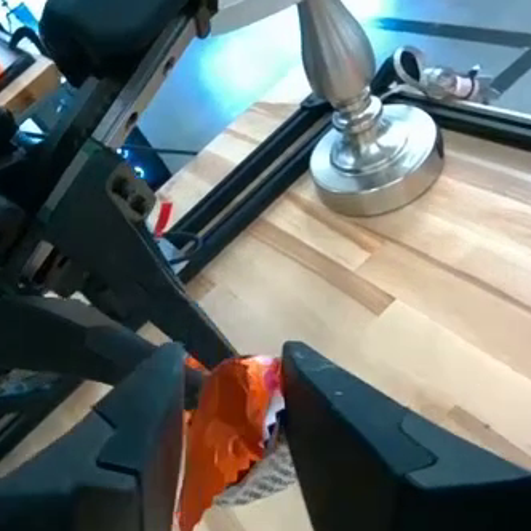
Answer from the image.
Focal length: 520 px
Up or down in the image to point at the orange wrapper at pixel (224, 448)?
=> That's a move down.
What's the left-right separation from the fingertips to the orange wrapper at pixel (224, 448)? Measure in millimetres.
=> 5 millimeters to the left, more or less.
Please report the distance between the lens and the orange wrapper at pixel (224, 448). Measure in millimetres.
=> Estimated at 102 millimeters.
